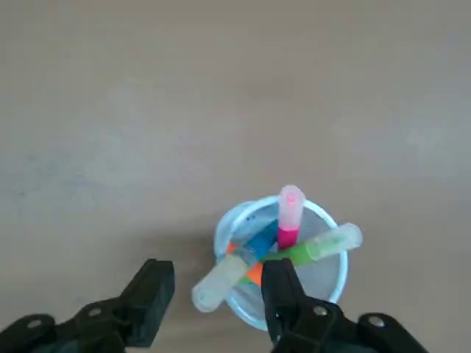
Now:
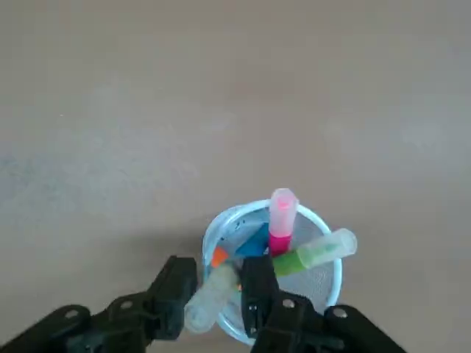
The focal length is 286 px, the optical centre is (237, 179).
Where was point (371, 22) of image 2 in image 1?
[373, 23]
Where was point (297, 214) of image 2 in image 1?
[305, 209]
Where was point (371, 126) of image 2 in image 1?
[374, 125]
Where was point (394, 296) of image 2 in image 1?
[397, 289]
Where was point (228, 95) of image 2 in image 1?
[236, 96]
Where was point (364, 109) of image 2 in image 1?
[367, 108]
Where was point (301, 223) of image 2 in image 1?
[308, 218]
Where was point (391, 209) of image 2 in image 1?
[393, 205]
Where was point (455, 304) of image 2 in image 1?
[455, 296]
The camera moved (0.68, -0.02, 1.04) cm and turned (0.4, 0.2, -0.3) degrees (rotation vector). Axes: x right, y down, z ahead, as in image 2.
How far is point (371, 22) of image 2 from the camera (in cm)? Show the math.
In image 1: (373, 23)
Lens distortion: small
With the camera's turn undone = (373, 23) rotated by (-0.4, -0.2, 0.3) degrees = (372, 27)
Shift in y = 27 − 22 = 5 px, too small to triangulate
Depth ≈ 31.0 cm
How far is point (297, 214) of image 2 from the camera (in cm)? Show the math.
In image 1: (305, 209)
Lens distortion: small
With the camera's turn undone = (305, 209) rotated by (-0.4, -0.2, 0.3) degrees = (304, 211)
Shift in x = 304 − 297 = 7 px, too small to triangulate
Depth ≈ 18.3 cm
